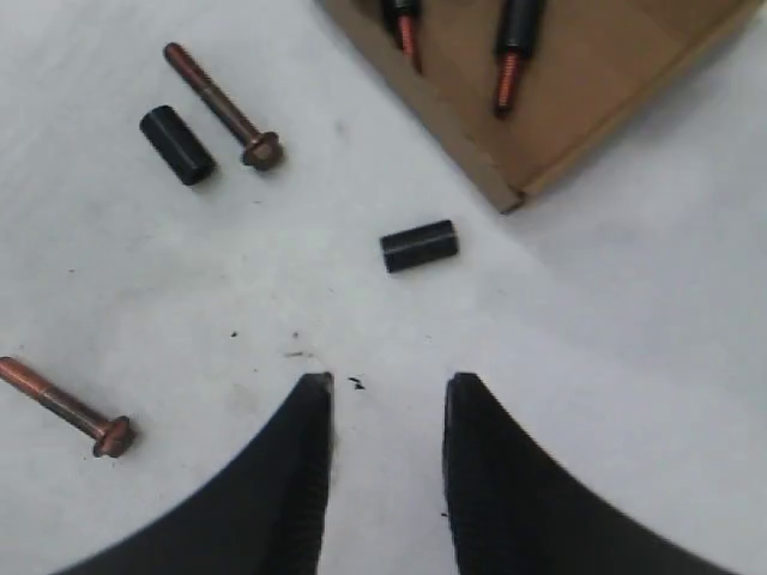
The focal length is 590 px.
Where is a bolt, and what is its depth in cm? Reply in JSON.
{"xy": [261, 155], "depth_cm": 27.0}
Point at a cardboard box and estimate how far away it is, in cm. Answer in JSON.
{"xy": [608, 53], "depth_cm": 28.0}
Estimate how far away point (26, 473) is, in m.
0.284
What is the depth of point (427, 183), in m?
0.284
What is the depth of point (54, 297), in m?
0.285
